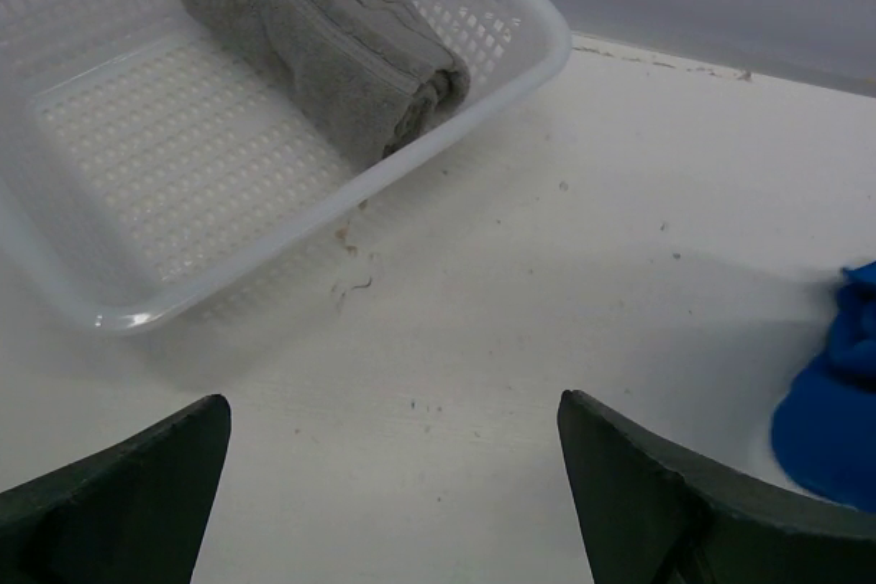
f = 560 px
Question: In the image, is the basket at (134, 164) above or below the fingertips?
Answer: above

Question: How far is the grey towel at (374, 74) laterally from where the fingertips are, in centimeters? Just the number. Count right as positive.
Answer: -2.2

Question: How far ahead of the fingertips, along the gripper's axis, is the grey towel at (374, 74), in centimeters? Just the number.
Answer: 25.2

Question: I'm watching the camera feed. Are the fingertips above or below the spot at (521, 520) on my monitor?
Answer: above

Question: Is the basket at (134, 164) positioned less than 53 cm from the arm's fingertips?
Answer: yes

